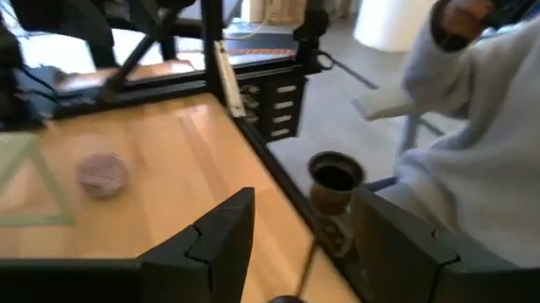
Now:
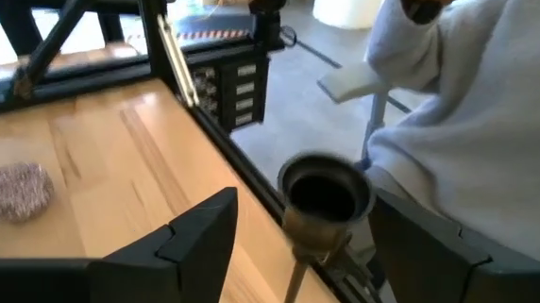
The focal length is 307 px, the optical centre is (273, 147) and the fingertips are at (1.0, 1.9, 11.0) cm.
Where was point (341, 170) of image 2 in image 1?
[345, 163]
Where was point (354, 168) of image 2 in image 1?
[354, 162]
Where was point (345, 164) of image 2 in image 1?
[350, 160]
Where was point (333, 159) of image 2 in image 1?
[343, 156]
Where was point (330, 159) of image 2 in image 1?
[341, 156]
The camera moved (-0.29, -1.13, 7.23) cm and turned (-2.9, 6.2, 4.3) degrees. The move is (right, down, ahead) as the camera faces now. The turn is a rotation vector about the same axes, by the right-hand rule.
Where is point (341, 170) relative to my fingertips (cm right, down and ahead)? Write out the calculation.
Same point in image 1: (345, 163)
Lens distortion: small
Without the rotation = (345, 163) rotated by (2.9, -6.2, -4.3) degrees = (311, 143)
Parallax in x = 311 - 341 = -30 px
Pixels from centre = 311 - 273 = 38 px
Depth = (focal length * move right - pixels from centre * move ahead) / parallax = (307 * (-0.29) - 38 * 7.23) / (-30) = (-89.03 - 274.74) / (-30) = -363.77 / (-30) = 12.1 cm
Right of the camera = (x - centre x) * depth / focal length = (341 - 273) * 12.1 / 307 = 2.7 cm
Down from the camera = (y - centre y) * depth / focal length = (170 - 147) * 12.1 / 307 = 0.9 cm
Offset = (right, down, depth) - fingertips = (2.7, 0.9, 12.1) - (1.0, 1.9, 11.0) = (1.7, -1.0, 1.1) cm
If I closed now, would that point be between the fingertips? maybe
